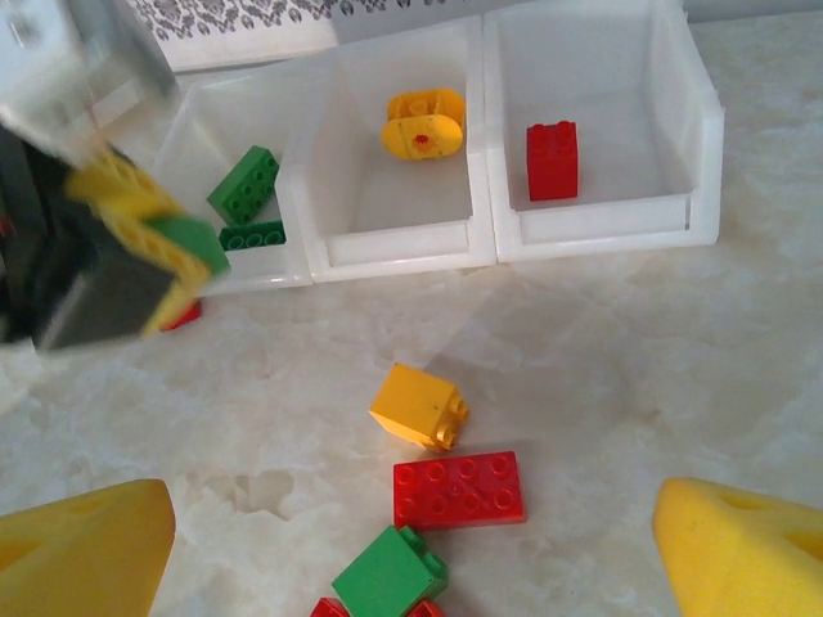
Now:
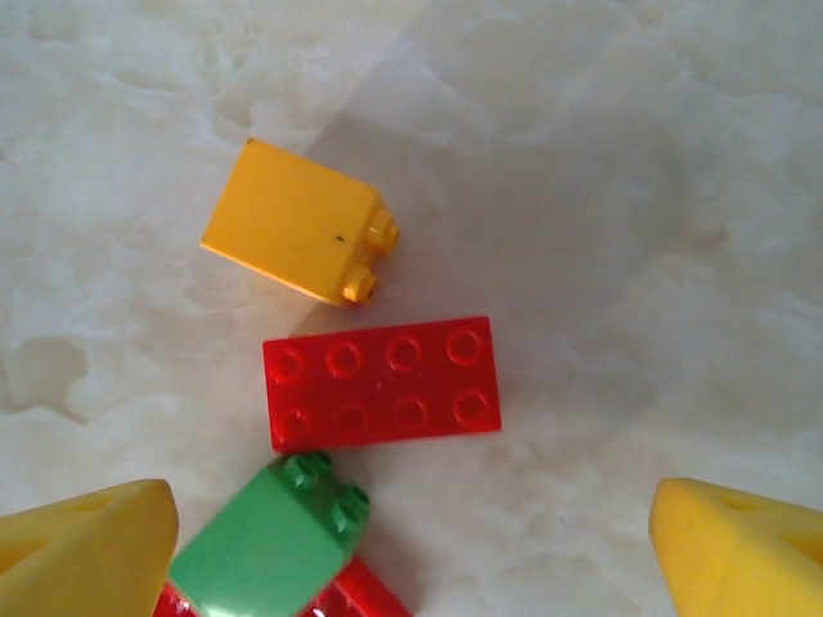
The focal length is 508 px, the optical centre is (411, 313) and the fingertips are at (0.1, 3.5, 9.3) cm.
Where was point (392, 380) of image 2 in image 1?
[461, 484]
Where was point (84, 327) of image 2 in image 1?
[295, 464]
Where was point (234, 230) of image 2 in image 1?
[385, 403]
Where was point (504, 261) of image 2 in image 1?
[528, 428]
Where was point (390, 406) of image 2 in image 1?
[459, 497]
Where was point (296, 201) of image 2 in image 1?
[416, 390]
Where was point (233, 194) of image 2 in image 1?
[386, 387]
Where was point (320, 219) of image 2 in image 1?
[426, 398]
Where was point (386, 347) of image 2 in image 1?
[458, 465]
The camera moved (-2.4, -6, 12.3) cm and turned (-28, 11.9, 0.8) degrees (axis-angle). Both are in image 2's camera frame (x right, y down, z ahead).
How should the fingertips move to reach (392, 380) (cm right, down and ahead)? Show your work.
Match in image 1: (461, 484)
Lens distortion: small
Corrected for the turn = (461, 484) rotated by (28, -11.9, -0.8) degrees = (354, 228)
Disparity in y = 228 - 380 = -152 px
Pixels from centre = 228 - 313 = -85 px
Depth = (focal length × move down - pixels from centre × move ahead) / disparity = (508 × (-6) - (-85) × 12.3) / (-152) = (-3048 - (-1045.5)) / (-152) = -2002.5 / (-152) = 13.2 cm
Right of the camera = (x - centre x) × depth / focal length = (392 - 411) × 13.2 / 508 = -0.5 cm
Down from the camera = (y - centre y) × depth / focal length = (380 - 313) × 13.2 / 508 = 1.7 cm
Offset = (right, down, depth) - fingertips = (-0.5, 1.7, 13.2) - (0.1, 3.5, 9.3) = (-0.6, -1.8, 3.9) cm
If I closed now, would that point be between the fingertips? no
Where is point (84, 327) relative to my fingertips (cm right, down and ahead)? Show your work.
Match in image 1: (295, 464)
Lens distortion: small
Corrected for the turn = (295, 464) rotated by (28, -11.9, -0.8) degrees = (180, 213)
Disparity in y = 213 - 327 = -114 px
Pixels from centre = 213 - 313 = -100 px
Depth = (focal length × move down - pixels from centre × move ahead) / disparity = (508 × (-6) - (-100) × 12.3) / (-114) = (-3048 - (-1230)) / (-114) = -1818 / (-114) = 15.9 cm
Right of the camera ≈ -10.4 cm
Down from the camera ≈ 0.4 cm
Offset = (right, down, depth) - fingertips = (-10.4, 0.4, 15.9) - (0.1, 3.5, 9.3) = (-10.5, -3.1, 6.6) cm
If I closed now, would that point be between the fingertips? no
